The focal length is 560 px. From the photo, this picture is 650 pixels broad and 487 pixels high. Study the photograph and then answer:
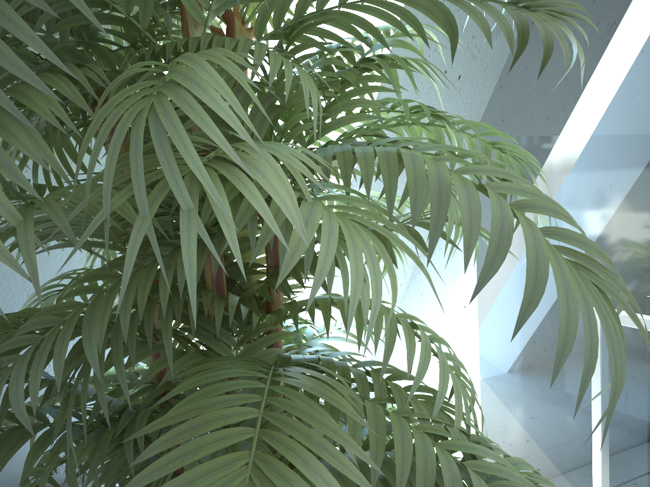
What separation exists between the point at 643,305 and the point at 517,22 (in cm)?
109

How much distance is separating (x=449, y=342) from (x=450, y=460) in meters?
1.77

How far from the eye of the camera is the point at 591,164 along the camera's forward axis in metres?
1.57

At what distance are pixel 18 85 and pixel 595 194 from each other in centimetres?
150

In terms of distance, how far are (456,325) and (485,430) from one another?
1.30 feet

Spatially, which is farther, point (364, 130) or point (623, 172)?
point (623, 172)

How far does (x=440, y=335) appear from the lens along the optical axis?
89.5 inches

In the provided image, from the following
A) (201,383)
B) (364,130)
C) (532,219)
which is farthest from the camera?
(532,219)

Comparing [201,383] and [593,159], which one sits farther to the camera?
[593,159]

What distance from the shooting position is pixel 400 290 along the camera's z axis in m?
2.46

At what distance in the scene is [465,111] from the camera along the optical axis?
6.27 feet

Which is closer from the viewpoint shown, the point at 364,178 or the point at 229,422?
the point at 229,422

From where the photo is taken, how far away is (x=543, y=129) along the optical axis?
171 cm

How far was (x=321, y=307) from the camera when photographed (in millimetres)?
646

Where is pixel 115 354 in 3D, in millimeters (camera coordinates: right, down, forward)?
(-213, 113, 573)

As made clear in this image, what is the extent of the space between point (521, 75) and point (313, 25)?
50.9 inches

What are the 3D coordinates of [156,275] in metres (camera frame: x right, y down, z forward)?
(-0.21, 0.04, 0.71)

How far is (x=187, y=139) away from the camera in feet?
1.03

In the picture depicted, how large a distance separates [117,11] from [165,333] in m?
0.35

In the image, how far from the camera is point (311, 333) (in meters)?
0.92

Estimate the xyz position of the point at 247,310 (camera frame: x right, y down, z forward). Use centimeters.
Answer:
(-9, 8, 66)

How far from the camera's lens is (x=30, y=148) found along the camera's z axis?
0.39 m

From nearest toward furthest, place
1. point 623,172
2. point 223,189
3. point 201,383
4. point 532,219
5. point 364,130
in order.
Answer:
point 223,189 → point 201,383 → point 364,130 → point 623,172 → point 532,219
